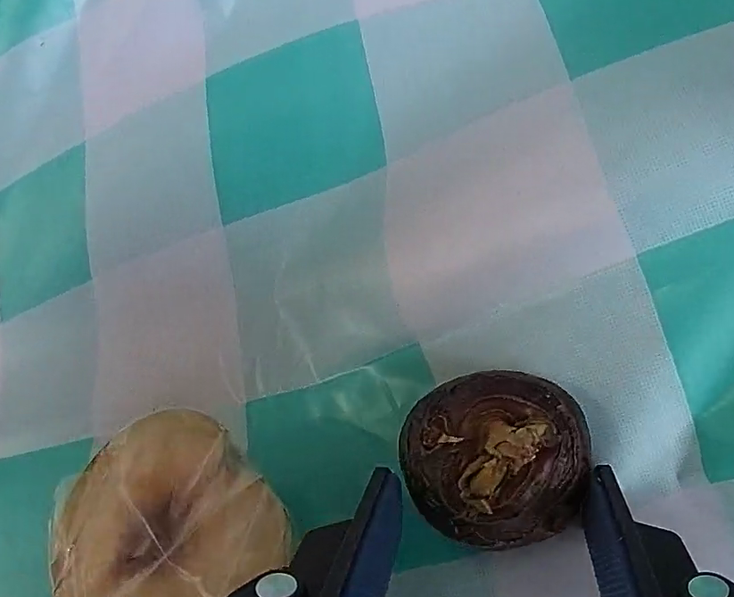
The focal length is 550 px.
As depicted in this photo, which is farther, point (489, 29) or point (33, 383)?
point (33, 383)

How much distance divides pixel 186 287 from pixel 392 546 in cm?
11.0

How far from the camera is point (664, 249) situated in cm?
10.1

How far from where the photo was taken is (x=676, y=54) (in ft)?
0.359

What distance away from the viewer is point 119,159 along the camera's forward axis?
18.6 centimetres

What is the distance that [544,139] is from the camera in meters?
0.120

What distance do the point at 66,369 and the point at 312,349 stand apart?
9.8 cm

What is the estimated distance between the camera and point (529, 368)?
4.72 inches

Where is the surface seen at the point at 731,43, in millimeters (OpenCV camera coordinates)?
(82, -65, 100)

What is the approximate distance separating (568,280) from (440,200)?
0.039 m

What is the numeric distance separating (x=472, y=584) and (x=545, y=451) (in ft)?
0.129

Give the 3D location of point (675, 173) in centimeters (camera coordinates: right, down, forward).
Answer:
(6.2, -2.7, 9.8)

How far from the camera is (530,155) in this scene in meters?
0.120

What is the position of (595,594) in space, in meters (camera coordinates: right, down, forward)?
(0.048, 0.066, 0.101)

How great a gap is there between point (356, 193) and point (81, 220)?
11.0cm

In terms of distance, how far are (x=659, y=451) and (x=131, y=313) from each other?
165 mm

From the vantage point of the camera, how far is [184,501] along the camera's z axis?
0.110 meters

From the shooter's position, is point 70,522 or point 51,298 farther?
point 51,298

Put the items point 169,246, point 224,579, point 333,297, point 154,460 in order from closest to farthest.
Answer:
1. point 224,579
2. point 154,460
3. point 333,297
4. point 169,246

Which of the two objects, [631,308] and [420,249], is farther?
[420,249]

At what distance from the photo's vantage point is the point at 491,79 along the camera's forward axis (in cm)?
14.7

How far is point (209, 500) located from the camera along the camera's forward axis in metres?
0.109

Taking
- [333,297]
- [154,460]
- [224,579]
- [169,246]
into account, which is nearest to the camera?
[224,579]
